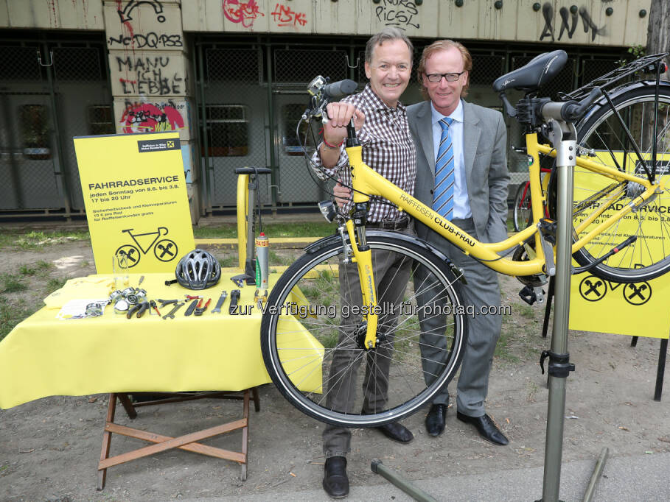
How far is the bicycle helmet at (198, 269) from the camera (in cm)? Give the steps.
Edge pixels: (175, 269), (221, 269)
True span: about 26.4 cm
Apparent span = 221 - 175 = 46 px
Focal length: about 520 px
Distance = focal length * true span / apparent span = 520 * 26.4 / 46 = 298.4 cm
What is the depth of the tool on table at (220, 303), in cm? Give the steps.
Edge pixels: (226, 290), (213, 313)
True span: about 13.1 cm
Apparent span = sqrt((226 - 213)^2 + (313 - 290)^2) = 26 px
Distance = focal length * true span / apparent span = 520 * 13.1 / 26 = 262.0 cm
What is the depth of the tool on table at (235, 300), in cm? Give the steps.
Edge pixels: (235, 289), (233, 314)
True span: about 12.9 cm
Apparent span = sqrt((235 - 233)^2 + (314 - 289)^2) = 25 px
Distance = focal length * true span / apparent span = 520 * 12.9 / 25 = 268.3 cm
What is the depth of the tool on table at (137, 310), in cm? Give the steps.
Edge pixels: (127, 318), (148, 302)
True span: about 13.2 cm
Apparent span = sqrt((148 - 127)^2 + (318 - 302)^2) = 26 px
Distance = focal length * true span / apparent span = 520 * 13.2 / 26 = 264.0 cm
